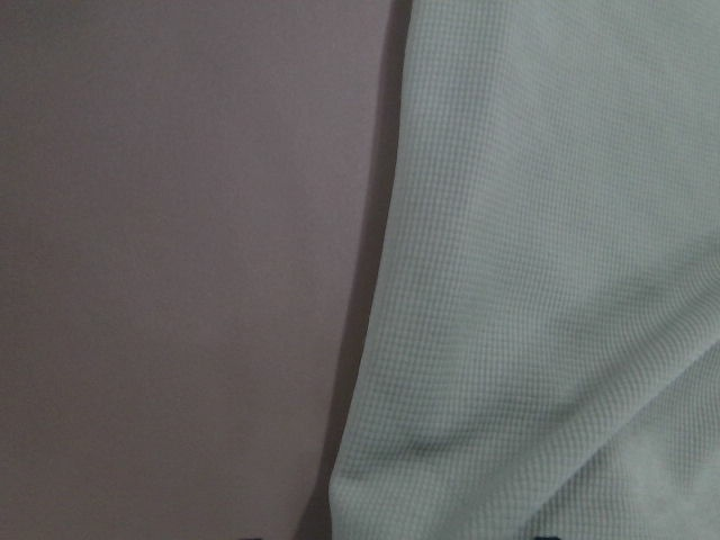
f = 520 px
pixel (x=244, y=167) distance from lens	0.163 m.
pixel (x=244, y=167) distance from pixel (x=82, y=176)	0.046 m.
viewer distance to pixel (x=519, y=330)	0.186 m.
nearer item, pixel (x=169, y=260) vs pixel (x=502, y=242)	Pixel (x=169, y=260).
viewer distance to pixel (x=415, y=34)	0.176 m.
